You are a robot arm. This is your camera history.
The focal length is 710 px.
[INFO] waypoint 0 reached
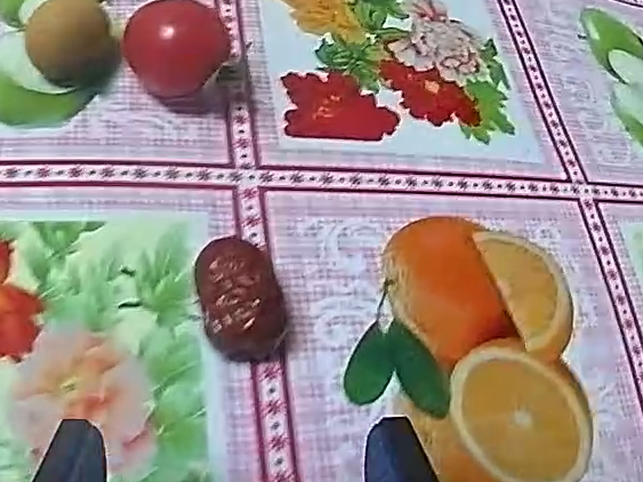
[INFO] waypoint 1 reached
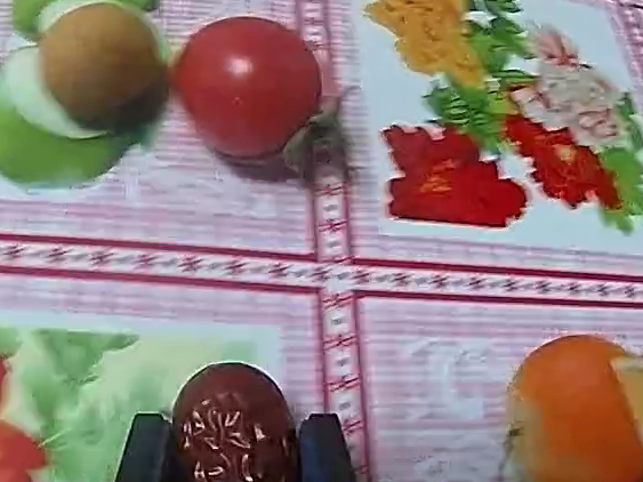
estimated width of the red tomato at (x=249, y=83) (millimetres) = 35
